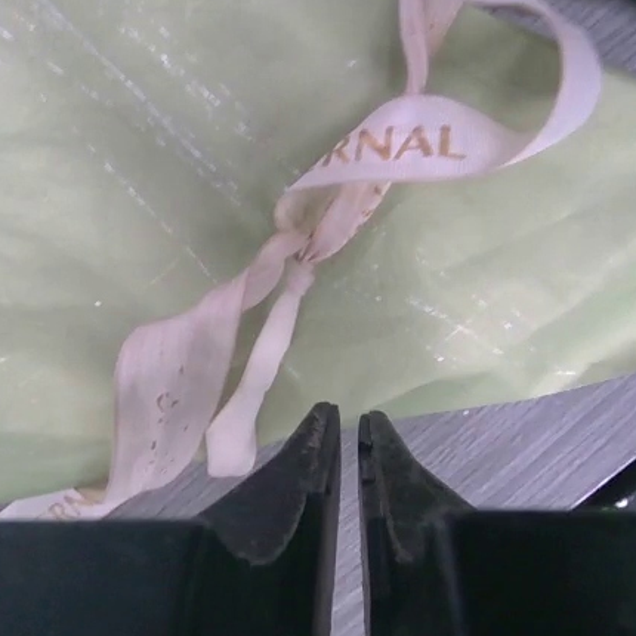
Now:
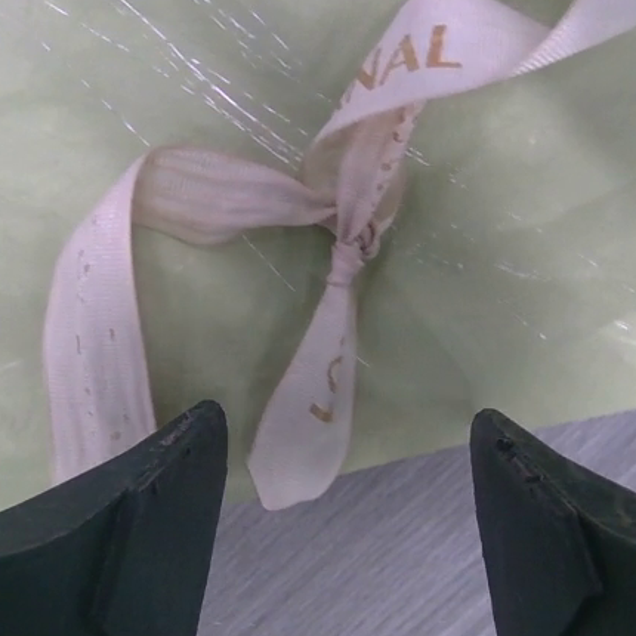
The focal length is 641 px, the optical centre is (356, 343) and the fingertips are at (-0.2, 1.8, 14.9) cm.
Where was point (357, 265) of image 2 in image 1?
[304, 291]
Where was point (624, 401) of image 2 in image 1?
[490, 399]
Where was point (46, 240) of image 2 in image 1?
[32, 259]
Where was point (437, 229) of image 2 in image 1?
[361, 268]
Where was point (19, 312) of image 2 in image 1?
[7, 318]
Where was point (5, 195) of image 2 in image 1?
out of view
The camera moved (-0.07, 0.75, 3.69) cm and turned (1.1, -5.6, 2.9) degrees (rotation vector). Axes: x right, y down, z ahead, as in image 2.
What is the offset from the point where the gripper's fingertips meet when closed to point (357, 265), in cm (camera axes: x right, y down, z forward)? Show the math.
In image 1: (304, 291)
Lens distortion: small
Without the rotation = (304, 291) rotated by (-1.1, 5.6, -2.9) degrees = (365, 305)
Disparity in y = 305 − 265 = 40 px
Pixels from centre = 305 − 343 = -38 px
Depth = (focal length × move down − pixels from centre × move ahead) ÷ disparity = (641 × 0.75 − (-38) × 3.69) ÷ 40 = (480.75 − (-140.22)) ÷ 40 = 620.97 ÷ 40 = 15.5 cm
Right of the camera = (x − centre x) × depth ÷ focal length = (357 − 356) × 15.5 ÷ 641 = 0.0 cm
Down from the camera = (y − centre y) × depth ÷ focal length = (265 − 343) × 15.5 ÷ 641 = -1.9 cm
From the fingertips = (right, down, depth) − fingertips = (0.0, -1.9, 15.5) − (-0.2, 1.8, 14.9) = (0.2, -3.7, 0.6) cm
Between the fingers? no
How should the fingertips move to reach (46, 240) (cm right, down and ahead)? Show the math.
In image 1: (32, 259)
Lens distortion: small
Without the rotation = (32, 259) rotated by (-1.1, 5.6, -2.9) degrees = (104, 289)
Disparity in x = 104 − 46 = 58 px
Pixels from centre = 104 − 356 = -252 px
Depth = (focal length × move right − pixels from centre × move ahead) ÷ disparity = (641 × (-0.07) − (-252) × 3.69) ÷ 58 = (-44.87 − (-929.88)) ÷ 58 = 885.01 ÷ 58 = 15.3 cm
Right of the camera = (x − centre x) × depth ÷ focal length = (46 − 356) × 15.3 ÷ 641 = -7.4 cm
Down from the camera = (y − centre y) × depth ÷ focal length = (240 − 343) × 15.3 ÷ 641 = -2.5 cm
From the fingertips = (right, down, depth) − fingertips = (-7.4, -2.5, 15.3) − (-0.2, 1.8, 14.9) = (-7.2, -4.3, 0.4) cm
Between the fingers? no
